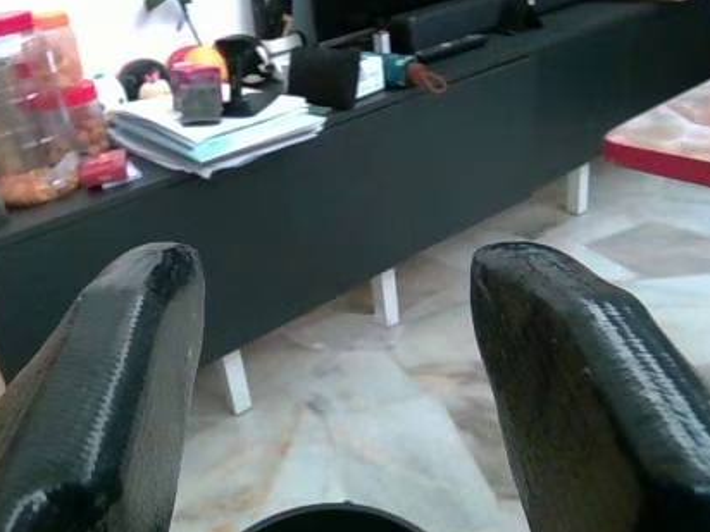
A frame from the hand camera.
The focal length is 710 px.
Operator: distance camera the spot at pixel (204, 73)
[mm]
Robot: approx. 1020mm
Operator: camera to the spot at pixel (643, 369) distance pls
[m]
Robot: approx. 0.068m
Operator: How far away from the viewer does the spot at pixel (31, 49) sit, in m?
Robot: approx. 0.897m
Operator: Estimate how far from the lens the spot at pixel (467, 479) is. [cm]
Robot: approx. 119.6cm
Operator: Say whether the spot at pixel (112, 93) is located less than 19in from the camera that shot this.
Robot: no
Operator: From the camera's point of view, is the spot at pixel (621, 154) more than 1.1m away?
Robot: no
